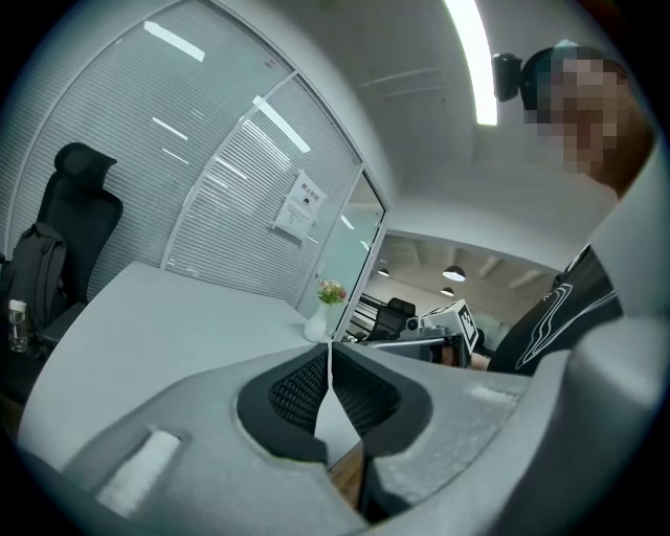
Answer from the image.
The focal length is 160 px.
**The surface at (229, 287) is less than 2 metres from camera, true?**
yes

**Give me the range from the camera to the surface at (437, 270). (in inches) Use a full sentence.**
Measured from the camera, the surface at (437, 270) is 219.7 inches away.

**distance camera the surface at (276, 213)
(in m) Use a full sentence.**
The surface at (276, 213) appears at a camera distance of 1.087 metres.

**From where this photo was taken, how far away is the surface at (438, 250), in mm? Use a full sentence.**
In camera coordinates, the surface at (438, 250) has a depth of 4965 millimetres.

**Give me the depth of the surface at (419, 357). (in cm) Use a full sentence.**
Measured from the camera, the surface at (419, 357) is 15.1 centimetres away.

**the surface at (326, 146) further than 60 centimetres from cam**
yes

